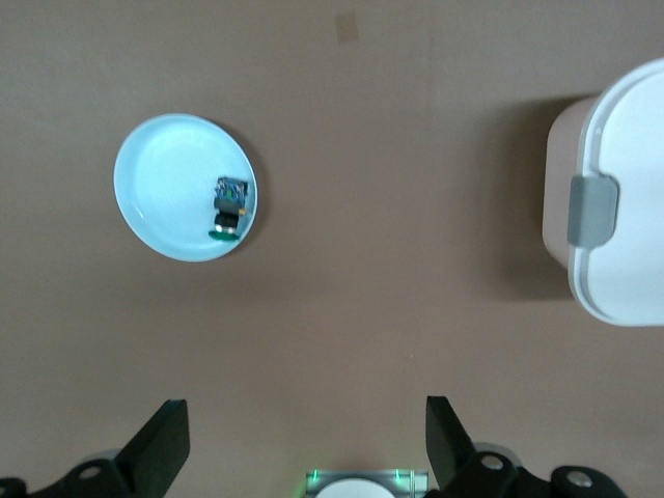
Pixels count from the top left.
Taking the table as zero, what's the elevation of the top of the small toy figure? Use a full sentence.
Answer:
The top of the small toy figure is 32 mm above the table.
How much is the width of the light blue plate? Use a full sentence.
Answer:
The true width of the light blue plate is 183 mm.
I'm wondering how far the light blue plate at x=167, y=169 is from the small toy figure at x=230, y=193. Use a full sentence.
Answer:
Going straight from the small toy figure at x=230, y=193 to the light blue plate at x=167, y=169 covers 97 mm.
